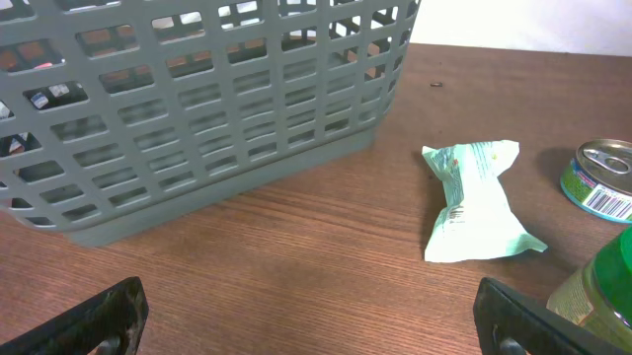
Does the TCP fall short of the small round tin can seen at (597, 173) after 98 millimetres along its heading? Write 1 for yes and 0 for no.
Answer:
1
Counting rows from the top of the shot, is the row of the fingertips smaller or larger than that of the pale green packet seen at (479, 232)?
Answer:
larger
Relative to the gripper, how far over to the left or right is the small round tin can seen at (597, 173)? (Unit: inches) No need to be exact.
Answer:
10 inches right
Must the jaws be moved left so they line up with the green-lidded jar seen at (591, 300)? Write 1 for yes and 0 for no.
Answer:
0
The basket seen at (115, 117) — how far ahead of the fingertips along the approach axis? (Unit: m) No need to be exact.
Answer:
0.12 metres
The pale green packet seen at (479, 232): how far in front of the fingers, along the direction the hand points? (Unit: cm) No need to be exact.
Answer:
12 centimetres
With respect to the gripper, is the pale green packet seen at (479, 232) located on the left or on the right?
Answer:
right
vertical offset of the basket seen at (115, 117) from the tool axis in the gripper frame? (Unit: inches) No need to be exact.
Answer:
1 inch up
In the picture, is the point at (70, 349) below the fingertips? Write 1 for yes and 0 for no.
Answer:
1
